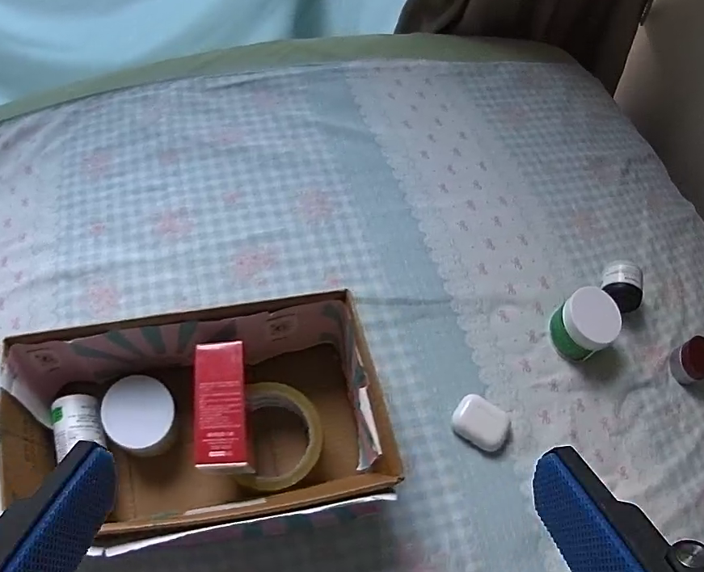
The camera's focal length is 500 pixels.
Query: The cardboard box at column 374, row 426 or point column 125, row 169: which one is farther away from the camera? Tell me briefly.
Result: That's point column 125, row 169.
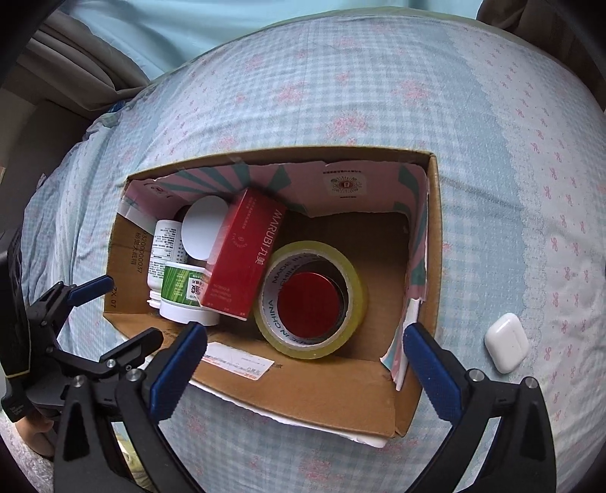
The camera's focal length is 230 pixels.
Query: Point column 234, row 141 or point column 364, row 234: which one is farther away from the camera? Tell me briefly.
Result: That's point column 234, row 141.
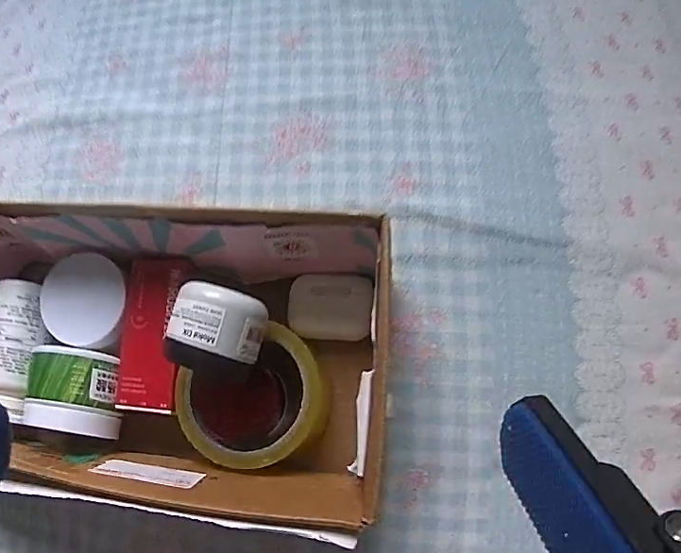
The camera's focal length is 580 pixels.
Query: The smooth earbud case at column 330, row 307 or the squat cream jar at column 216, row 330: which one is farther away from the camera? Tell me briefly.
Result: That's the smooth earbud case.
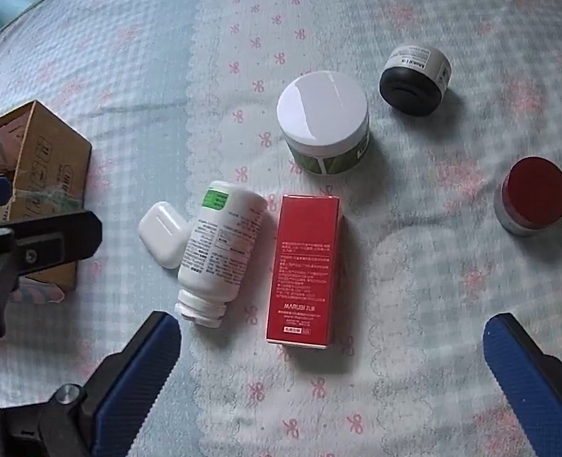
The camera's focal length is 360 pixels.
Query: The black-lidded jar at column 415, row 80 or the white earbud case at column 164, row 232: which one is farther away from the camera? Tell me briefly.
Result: That's the white earbud case.
